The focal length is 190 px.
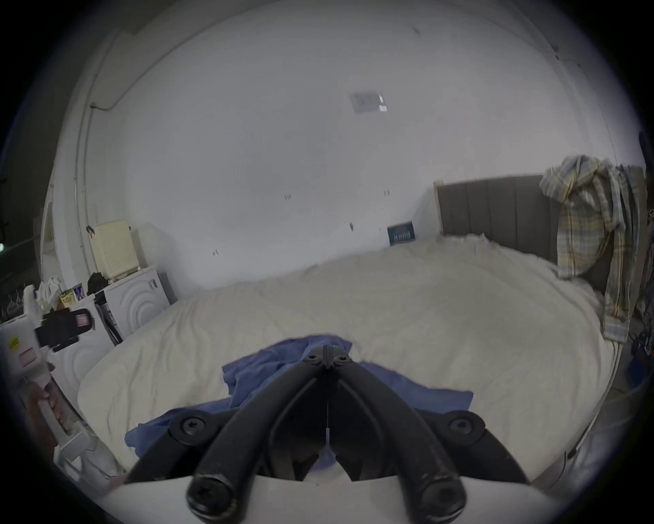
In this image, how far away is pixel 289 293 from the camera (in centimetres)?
81.7

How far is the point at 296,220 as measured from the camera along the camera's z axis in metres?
1.187

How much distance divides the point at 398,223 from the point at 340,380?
1.216 meters

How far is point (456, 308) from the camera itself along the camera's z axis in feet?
1.326

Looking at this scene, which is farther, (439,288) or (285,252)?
(285,252)

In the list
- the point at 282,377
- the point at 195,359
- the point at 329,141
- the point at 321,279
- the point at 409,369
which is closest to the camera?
the point at 282,377

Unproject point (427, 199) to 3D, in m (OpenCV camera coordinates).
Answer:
(0.658, -0.410, 1.110)

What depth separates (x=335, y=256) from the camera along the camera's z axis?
4.045 feet

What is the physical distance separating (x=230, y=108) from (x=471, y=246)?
5.518ft

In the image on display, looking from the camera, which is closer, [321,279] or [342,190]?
[321,279]

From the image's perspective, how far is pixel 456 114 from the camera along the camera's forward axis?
3.024ft

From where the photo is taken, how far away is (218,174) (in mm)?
1113

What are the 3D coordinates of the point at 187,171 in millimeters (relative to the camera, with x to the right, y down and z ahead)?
(-1049, -682, 1101)

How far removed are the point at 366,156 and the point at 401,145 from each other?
25.3cm

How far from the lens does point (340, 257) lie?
1.233m

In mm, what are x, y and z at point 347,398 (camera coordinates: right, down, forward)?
(9, 59, 70)

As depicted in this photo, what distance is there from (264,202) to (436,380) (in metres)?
1.227

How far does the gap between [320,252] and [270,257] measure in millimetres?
329

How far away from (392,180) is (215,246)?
50.71 inches

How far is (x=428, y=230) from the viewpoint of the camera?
1.164m

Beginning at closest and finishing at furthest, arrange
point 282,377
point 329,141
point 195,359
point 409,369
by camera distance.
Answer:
point 282,377, point 409,369, point 195,359, point 329,141

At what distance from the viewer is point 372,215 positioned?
116.3 centimetres

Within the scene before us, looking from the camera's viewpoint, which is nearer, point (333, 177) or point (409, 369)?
point (409, 369)
